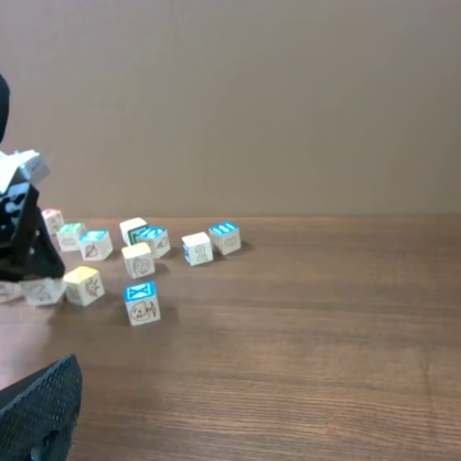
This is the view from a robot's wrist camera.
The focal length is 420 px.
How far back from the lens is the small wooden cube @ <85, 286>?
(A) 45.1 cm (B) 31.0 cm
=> (A) 45.1 cm
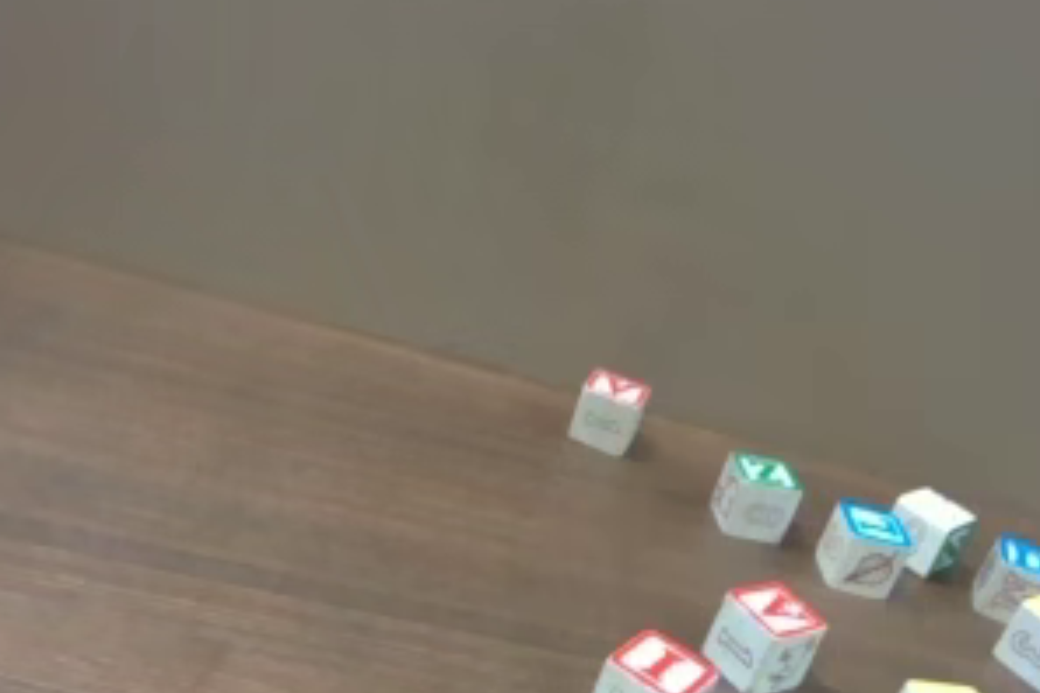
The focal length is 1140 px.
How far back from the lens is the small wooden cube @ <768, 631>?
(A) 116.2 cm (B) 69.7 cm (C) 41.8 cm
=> (C) 41.8 cm
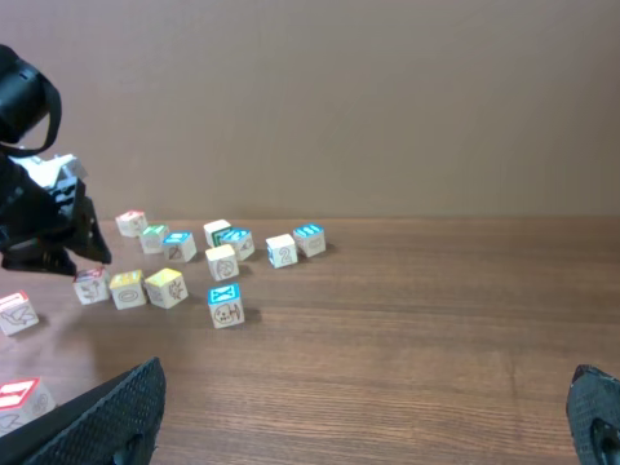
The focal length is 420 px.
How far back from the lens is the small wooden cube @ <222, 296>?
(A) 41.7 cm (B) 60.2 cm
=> (A) 41.7 cm
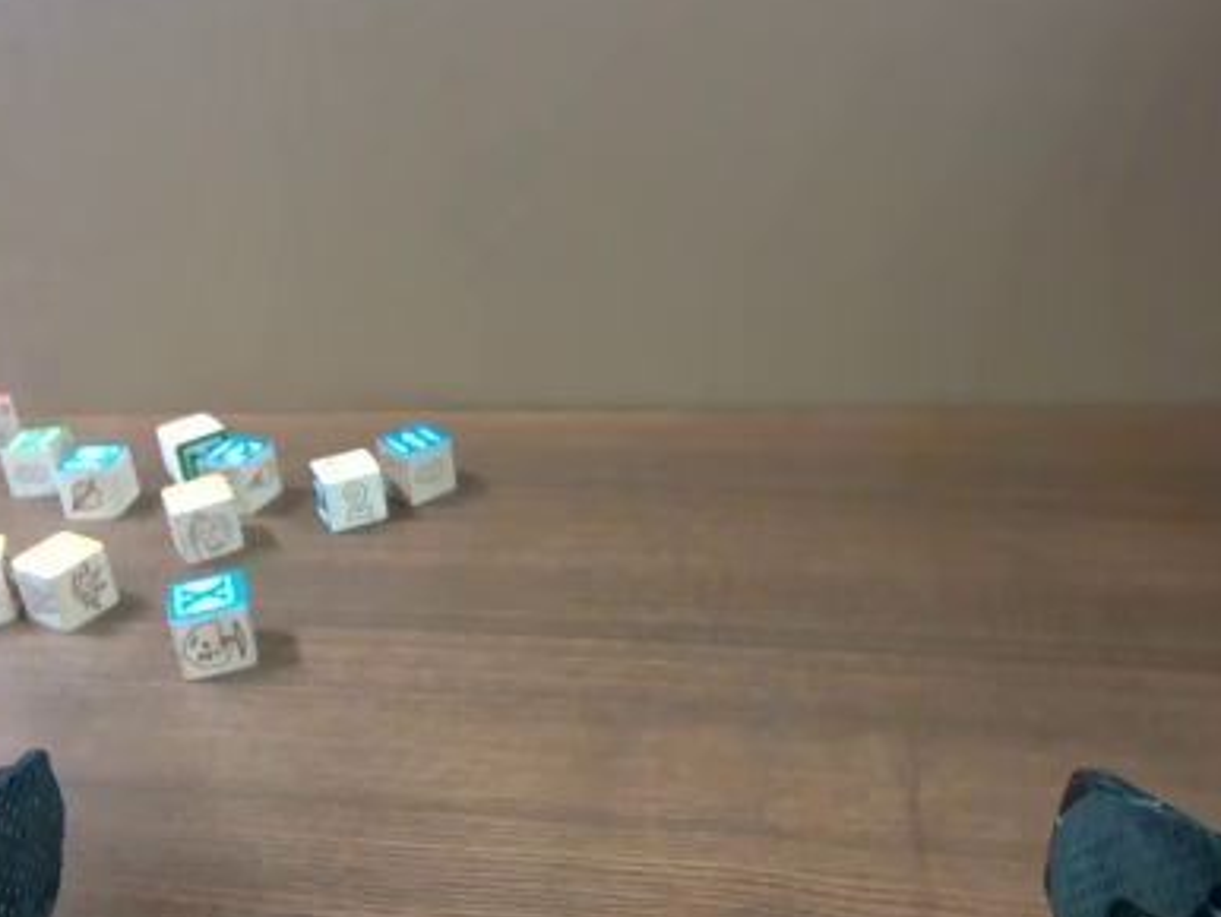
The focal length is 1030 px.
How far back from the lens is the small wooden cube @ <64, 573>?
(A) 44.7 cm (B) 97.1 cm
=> (A) 44.7 cm
